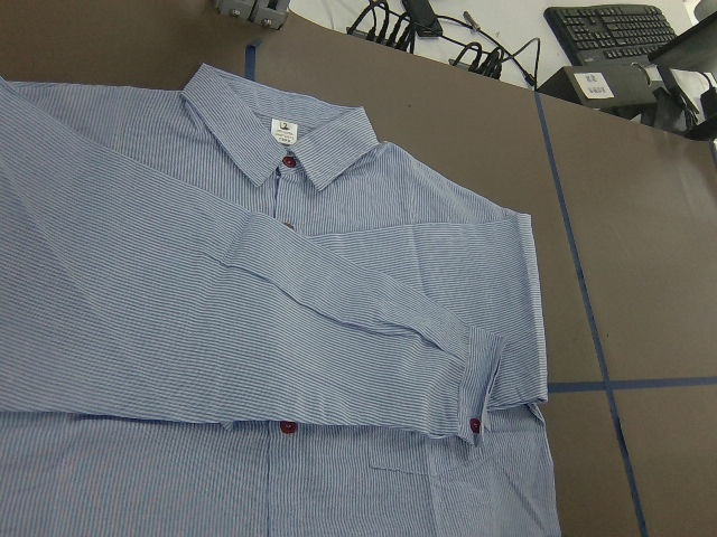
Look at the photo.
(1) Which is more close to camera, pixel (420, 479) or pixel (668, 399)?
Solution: pixel (420, 479)
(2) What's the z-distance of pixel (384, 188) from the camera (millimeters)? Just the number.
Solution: 532
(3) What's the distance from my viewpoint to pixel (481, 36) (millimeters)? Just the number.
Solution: 885
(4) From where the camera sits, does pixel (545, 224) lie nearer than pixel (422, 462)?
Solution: no
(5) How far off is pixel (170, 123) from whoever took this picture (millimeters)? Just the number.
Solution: 443
